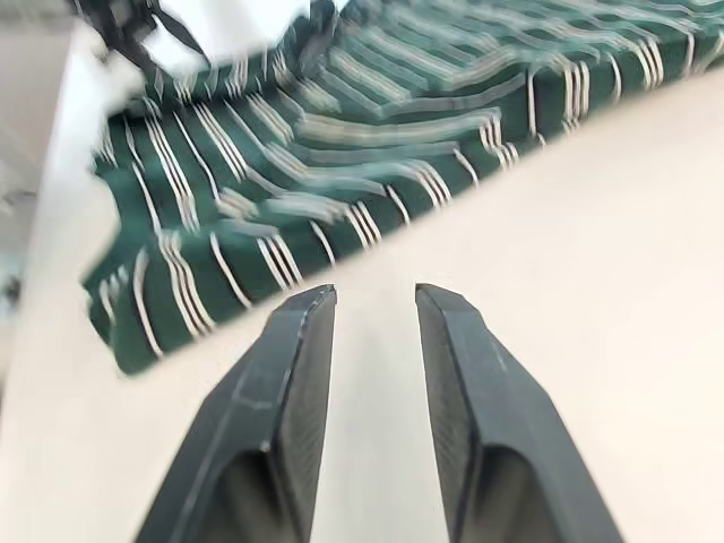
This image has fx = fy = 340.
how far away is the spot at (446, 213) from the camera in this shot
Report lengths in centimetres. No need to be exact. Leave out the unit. 17
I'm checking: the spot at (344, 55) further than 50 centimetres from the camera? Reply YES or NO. NO
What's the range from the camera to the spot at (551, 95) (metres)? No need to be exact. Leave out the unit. 0.18
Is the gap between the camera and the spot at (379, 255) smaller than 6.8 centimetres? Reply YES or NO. NO
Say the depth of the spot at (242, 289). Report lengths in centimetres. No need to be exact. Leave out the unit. 15
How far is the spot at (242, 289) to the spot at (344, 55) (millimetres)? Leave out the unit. 225
